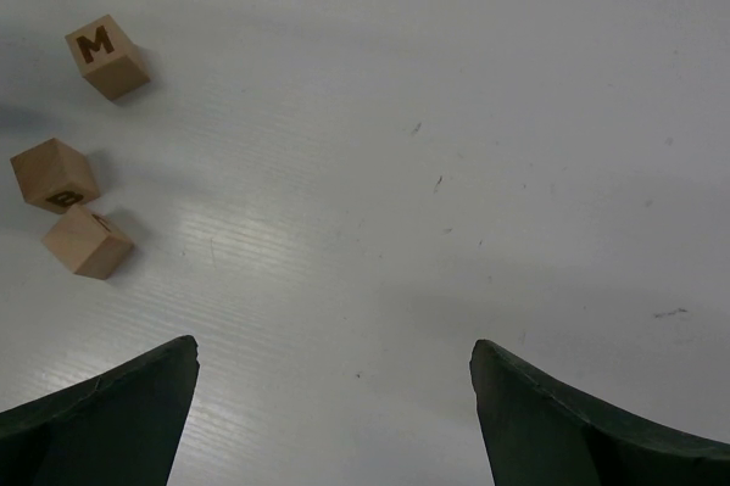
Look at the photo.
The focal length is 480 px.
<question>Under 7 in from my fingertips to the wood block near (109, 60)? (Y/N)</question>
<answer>N</answer>
